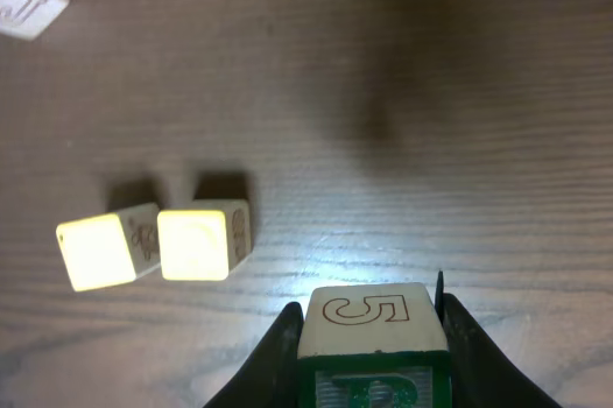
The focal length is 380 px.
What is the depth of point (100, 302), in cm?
20.0
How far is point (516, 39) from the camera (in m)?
0.17
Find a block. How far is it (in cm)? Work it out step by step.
Location: (107, 243)
Opposite edges: (105, 214), (121, 282)
Size in pixels = √((121 - 105)² + (282 - 214)²) = 70 px
Physical size ≈ 3.1 cm
Distance from the camera = focal length · physical size / size in pixels = 380 · 3.1 / 70 = 16.8 cm
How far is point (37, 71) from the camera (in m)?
0.19
